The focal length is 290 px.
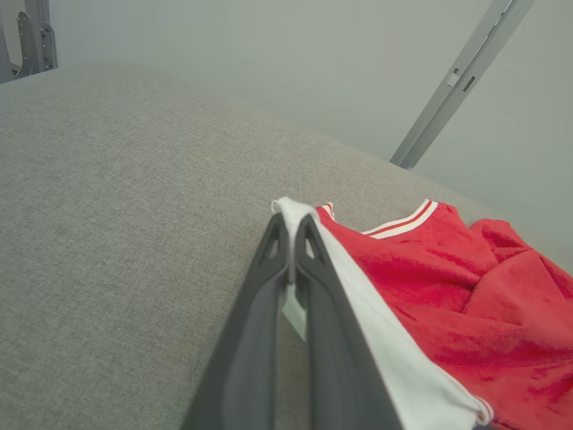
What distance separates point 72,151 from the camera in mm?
237

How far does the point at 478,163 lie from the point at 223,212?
771 mm

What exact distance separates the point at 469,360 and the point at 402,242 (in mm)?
103

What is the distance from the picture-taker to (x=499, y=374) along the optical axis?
19.9 cm

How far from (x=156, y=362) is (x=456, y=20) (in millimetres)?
764

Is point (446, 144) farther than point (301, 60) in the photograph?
Yes

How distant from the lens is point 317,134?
433 millimetres

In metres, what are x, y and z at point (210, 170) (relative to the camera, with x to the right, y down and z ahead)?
(-0.072, -0.043, 0.273)

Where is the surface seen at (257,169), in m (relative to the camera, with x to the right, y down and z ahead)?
(-0.030, -0.047, 0.297)

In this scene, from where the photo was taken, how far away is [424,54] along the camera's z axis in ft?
2.038

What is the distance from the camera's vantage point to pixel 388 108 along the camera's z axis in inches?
27.70

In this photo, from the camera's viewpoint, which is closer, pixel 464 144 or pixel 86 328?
pixel 86 328

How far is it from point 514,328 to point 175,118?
36.2 centimetres

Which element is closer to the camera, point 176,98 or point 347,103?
point 176,98

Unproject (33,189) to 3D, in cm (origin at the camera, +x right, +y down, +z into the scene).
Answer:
(-18.2, -1.9, 19.9)

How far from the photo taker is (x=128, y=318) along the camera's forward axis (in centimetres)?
16.5

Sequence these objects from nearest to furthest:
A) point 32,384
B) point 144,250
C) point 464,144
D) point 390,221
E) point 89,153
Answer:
point 32,384, point 144,250, point 89,153, point 390,221, point 464,144

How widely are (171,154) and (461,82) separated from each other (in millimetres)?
678

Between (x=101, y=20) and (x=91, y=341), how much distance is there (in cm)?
82.9

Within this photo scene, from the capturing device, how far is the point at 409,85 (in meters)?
0.665

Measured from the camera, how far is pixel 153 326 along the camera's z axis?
0.548 feet

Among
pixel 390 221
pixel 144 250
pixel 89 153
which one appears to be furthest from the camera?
pixel 390 221

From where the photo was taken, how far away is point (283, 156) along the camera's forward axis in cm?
33.5
